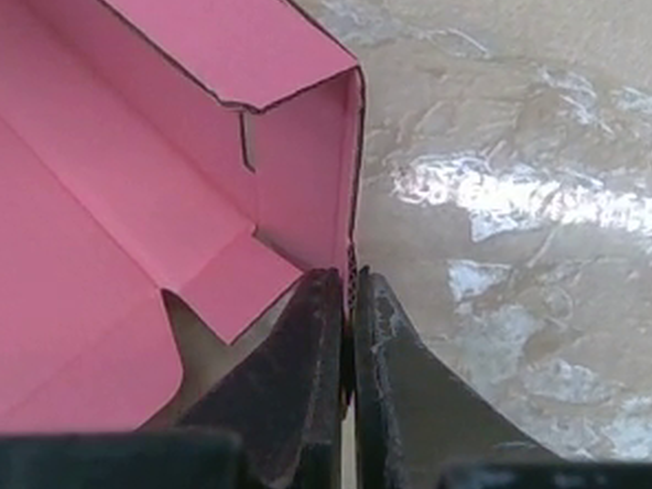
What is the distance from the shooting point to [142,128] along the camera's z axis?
0.199m

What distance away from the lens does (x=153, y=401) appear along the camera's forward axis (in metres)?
0.187

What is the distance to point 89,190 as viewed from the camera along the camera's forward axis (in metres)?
0.199

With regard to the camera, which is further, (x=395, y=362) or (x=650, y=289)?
(x=650, y=289)

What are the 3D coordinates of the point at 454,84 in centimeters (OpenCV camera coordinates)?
(3.2, -3.9, 20.8)

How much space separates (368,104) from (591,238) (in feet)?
0.203

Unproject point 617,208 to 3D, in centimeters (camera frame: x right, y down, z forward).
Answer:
(6.8, -0.9, 20.0)

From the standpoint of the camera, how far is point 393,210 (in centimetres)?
20.8

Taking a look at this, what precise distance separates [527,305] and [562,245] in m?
0.016

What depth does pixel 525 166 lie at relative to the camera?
0.669 feet

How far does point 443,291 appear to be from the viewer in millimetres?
204

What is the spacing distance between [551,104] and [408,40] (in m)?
0.038

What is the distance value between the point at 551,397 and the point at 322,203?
7.9cm

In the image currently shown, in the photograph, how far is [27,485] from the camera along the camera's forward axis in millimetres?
34

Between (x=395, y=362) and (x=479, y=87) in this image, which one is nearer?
(x=395, y=362)

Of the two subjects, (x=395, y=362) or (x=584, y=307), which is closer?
(x=395, y=362)

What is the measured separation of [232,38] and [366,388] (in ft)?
0.144

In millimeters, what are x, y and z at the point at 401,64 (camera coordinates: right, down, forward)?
(19, -44, 211)

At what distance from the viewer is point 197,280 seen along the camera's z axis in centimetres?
19.0

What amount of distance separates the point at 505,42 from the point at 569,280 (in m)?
0.059

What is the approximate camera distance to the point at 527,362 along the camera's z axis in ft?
0.653
